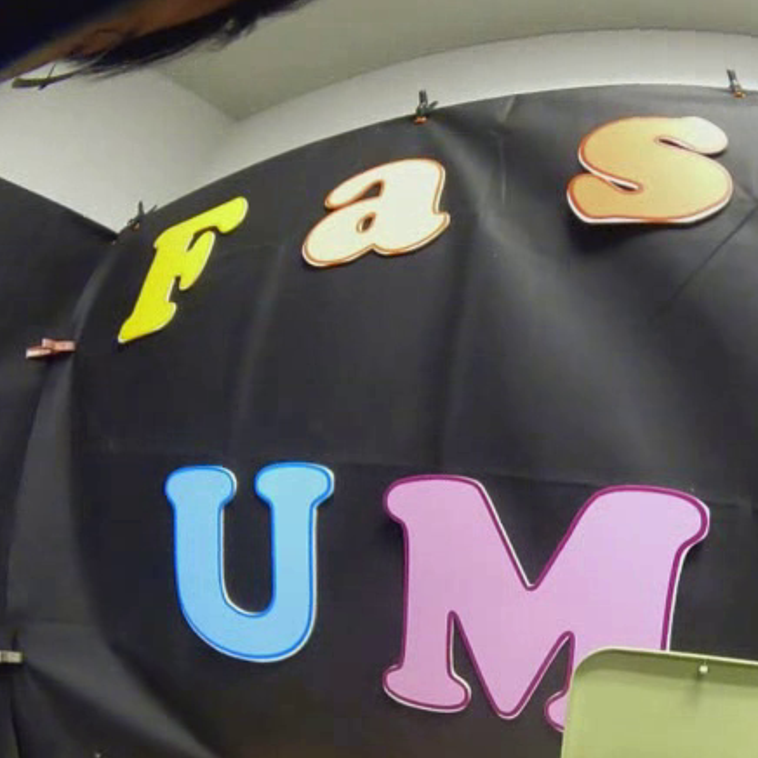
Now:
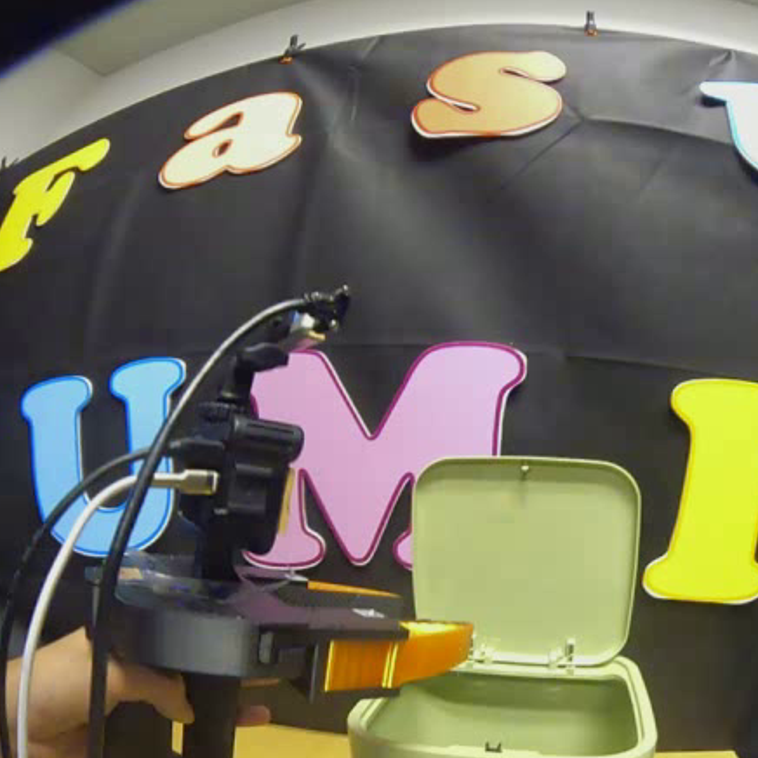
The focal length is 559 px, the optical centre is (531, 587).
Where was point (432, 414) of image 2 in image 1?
[600, 569]
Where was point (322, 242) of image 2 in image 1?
[480, 346]
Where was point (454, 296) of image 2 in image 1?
[628, 426]
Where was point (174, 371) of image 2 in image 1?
[322, 481]
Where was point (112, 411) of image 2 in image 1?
[256, 512]
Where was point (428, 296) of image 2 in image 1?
[598, 424]
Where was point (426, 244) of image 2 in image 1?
[598, 359]
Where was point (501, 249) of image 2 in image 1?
[683, 369]
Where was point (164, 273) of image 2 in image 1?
[310, 368]
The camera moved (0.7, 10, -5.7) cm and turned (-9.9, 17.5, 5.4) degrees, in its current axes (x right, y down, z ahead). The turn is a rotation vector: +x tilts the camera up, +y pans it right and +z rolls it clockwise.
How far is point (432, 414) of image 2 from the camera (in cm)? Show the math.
Same point in image 1: (600, 569)
Lens distortion: too large to triangulate
Depth by eye ~ 58.1 cm
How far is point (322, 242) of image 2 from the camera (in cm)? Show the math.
Same point in image 1: (480, 346)
Lens distortion: too large to triangulate
Depth by eye ~ 50.9 cm
